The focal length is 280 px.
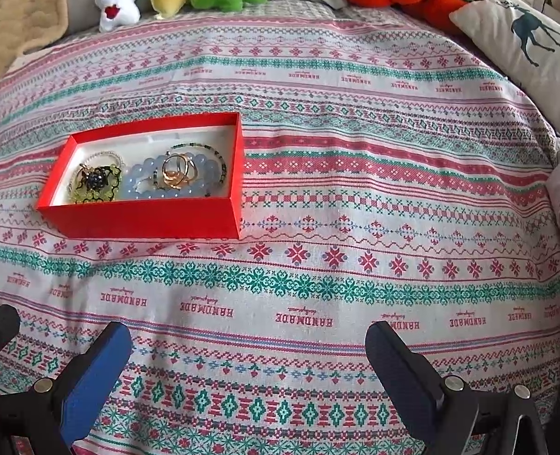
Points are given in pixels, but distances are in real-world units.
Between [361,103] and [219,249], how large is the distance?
271mm

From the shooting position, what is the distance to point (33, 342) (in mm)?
167

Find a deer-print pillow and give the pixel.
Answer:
(534,49)

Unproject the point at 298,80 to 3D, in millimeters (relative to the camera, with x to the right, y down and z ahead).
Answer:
(30, -206, 358)

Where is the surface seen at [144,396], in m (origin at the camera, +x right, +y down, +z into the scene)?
(-0.099, 0.127, 0.166)

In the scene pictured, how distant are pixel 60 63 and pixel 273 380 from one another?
64.2cm

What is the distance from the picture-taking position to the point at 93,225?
0.679ft

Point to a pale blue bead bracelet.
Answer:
(149,180)

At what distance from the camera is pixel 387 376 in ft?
0.273

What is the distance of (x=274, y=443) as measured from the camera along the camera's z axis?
15.0 cm

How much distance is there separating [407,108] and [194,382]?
0.405 meters

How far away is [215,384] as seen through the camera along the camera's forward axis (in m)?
0.173

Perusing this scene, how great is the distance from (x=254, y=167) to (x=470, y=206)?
0.800ft

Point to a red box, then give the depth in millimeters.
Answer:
[149, 221], 210 millimeters

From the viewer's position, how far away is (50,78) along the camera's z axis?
0.362 metres

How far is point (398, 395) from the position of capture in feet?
0.244

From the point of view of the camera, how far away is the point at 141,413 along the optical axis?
0.513 ft

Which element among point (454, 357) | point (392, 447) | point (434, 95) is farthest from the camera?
point (434, 95)

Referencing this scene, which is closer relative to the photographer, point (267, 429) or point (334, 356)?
point (267, 429)
